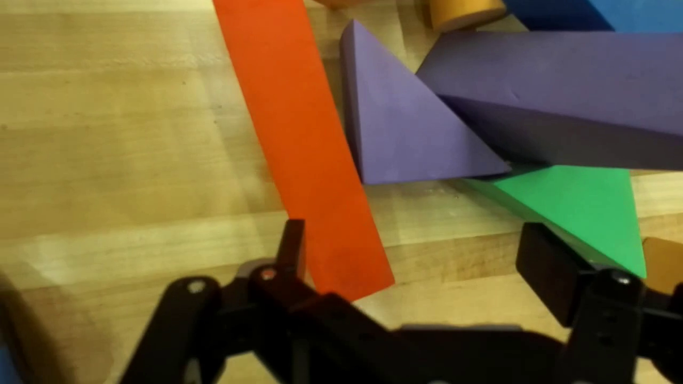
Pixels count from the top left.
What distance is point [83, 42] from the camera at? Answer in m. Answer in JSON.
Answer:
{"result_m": 0.19}
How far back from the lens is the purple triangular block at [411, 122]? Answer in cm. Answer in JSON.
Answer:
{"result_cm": 18}
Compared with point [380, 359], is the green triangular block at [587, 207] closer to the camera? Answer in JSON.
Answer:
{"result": false}
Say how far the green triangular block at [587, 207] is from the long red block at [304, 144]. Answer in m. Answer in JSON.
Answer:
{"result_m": 0.15}
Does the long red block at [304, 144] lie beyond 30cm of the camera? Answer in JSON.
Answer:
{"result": false}
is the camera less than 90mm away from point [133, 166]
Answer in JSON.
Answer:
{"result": false}
